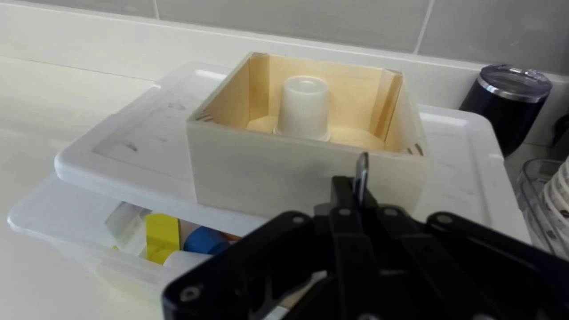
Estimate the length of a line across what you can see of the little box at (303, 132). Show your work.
True size: about 13.7 cm
Opposite edges: (187, 137), (423, 128)
Size in the image = sqrt((423 - 187)^2 + (137 - 128)^2) = 236 px
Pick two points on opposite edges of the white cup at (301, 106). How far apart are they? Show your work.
True size: about 3.8 cm
Opposite edges: (281, 103), (327, 110)
Size in the image = sqrt((327 - 281)^2 + (110 - 103)^2) = 47 px
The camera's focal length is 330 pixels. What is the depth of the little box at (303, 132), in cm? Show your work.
Distance from the camera = focal length * true size / size in the image = 330 * 13.7 / 236 = 19.2 cm
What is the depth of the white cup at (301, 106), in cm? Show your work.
Distance from the camera = focal length * true size / size in the image = 330 * 3.8 / 47 = 26.7 cm
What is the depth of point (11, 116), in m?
0.497
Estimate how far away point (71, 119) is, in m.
0.497
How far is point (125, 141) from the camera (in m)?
0.266
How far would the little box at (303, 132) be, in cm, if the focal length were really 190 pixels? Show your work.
Distance from the camera = focal length * true size / size in the image = 190 * 13.7 / 236 = 11.0 cm
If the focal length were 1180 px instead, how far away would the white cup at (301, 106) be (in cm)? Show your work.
Distance from the camera = focal length * true size / size in the image = 1180 * 3.8 / 47 = 95.4 cm
